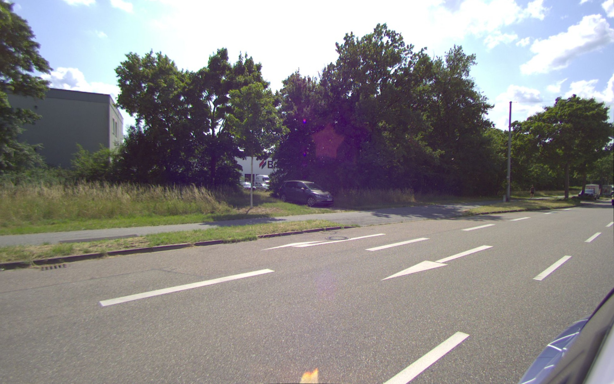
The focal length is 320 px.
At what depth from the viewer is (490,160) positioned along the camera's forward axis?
3717 centimetres

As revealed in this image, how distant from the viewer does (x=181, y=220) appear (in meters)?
12.4

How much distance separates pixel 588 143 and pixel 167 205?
46012mm

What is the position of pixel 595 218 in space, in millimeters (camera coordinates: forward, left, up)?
(16751, -15437, -1512)

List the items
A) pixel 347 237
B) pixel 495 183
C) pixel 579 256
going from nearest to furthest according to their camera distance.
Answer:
1. pixel 579 256
2. pixel 347 237
3. pixel 495 183

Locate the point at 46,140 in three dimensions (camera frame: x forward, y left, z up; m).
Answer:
(28.51, 22.99, 4.16)

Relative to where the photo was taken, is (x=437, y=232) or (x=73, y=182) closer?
(x=437, y=232)

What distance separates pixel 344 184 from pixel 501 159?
919 inches

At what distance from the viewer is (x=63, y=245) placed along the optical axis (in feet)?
23.5

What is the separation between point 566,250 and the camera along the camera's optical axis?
786 cm

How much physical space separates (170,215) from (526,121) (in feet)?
138

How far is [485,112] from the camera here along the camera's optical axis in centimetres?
3682

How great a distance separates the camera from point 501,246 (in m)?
8.59

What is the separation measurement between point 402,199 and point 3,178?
26.5 metres

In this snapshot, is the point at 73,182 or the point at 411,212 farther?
the point at 73,182

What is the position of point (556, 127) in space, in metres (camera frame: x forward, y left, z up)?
(34.38, -27.47, 6.38)

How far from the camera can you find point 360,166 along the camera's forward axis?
27.0 metres

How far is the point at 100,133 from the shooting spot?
30213mm

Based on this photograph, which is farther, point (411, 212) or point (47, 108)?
point (47, 108)

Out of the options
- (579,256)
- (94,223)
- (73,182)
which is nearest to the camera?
(579,256)

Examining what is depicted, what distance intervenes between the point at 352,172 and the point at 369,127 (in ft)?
15.0

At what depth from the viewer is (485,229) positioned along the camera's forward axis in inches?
460

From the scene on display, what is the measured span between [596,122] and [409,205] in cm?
2529
